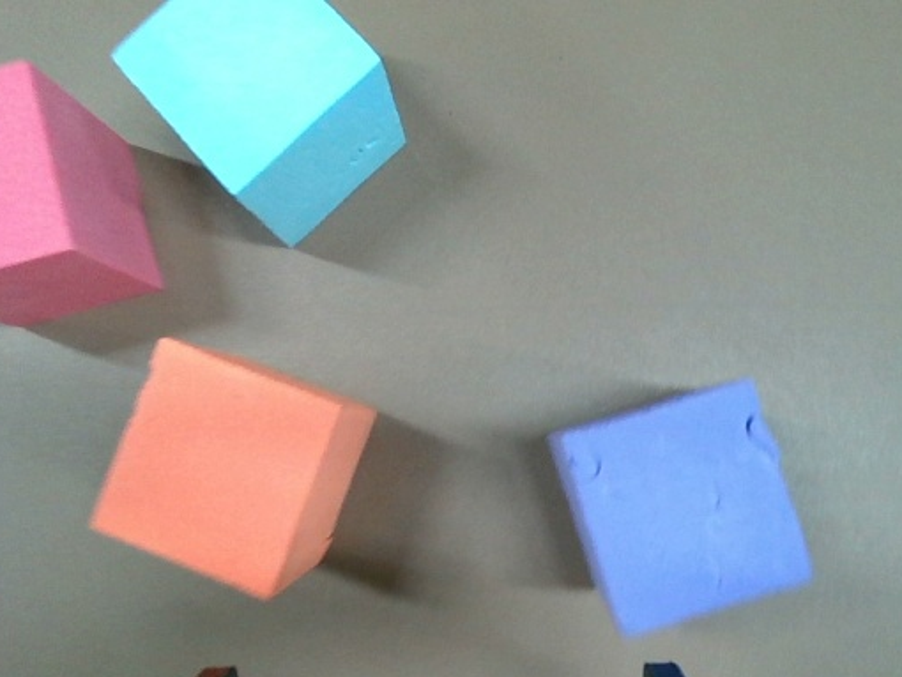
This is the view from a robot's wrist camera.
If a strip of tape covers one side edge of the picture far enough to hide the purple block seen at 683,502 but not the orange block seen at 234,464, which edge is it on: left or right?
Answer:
right
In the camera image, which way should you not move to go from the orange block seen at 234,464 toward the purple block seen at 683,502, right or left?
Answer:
left
